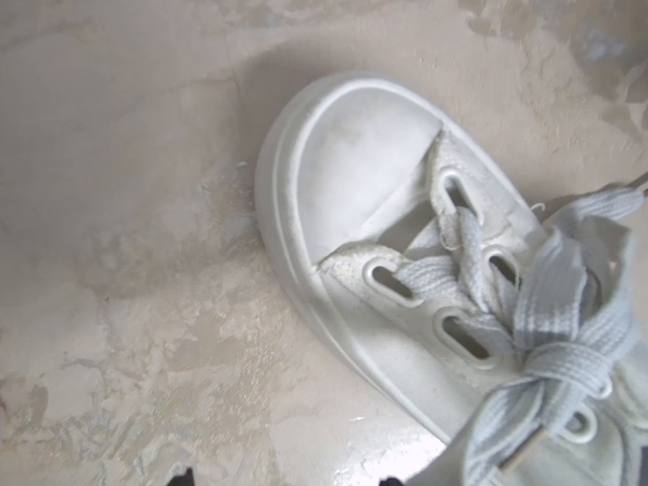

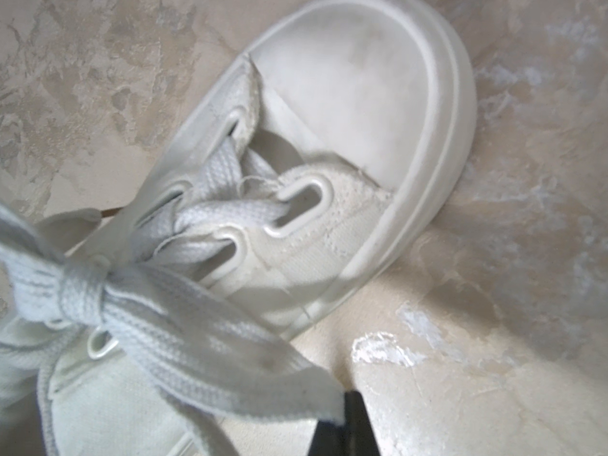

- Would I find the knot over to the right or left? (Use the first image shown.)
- right
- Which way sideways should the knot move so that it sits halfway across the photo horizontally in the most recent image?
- right
